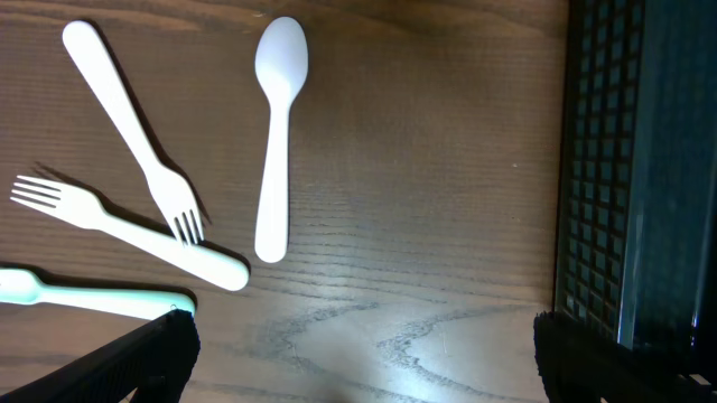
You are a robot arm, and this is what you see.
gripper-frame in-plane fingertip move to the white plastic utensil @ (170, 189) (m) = left 0.127 / down 0.027
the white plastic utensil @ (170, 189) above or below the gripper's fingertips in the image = above
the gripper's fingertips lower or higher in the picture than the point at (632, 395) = higher
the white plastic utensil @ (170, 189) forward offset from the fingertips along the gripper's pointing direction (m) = 0.150
